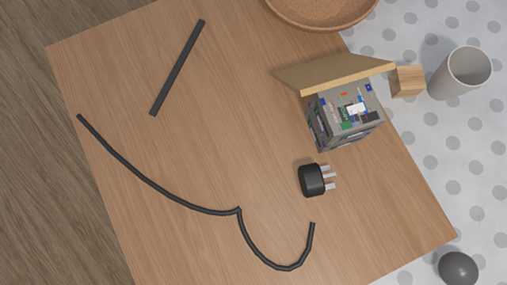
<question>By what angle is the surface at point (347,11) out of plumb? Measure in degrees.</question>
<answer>60°</answer>
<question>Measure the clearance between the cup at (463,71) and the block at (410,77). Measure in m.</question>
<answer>0.011 m</answer>
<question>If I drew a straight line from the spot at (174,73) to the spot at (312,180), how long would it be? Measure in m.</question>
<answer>0.218 m</answer>
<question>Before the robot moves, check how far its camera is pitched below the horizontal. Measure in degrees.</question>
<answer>77°</answer>
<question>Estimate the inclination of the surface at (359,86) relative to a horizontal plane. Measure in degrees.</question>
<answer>0°</answer>
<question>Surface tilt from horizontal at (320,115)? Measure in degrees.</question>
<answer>90°</answer>
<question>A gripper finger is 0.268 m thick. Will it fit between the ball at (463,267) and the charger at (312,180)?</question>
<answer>nope</answer>
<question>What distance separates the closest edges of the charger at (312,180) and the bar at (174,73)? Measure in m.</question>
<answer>0.187 m</answer>
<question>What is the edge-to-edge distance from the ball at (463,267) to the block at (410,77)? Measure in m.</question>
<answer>0.189 m</answer>
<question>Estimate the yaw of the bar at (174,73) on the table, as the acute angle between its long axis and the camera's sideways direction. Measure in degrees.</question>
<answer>66°</answer>
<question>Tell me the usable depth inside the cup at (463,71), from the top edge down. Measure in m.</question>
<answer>0.068 m</answer>
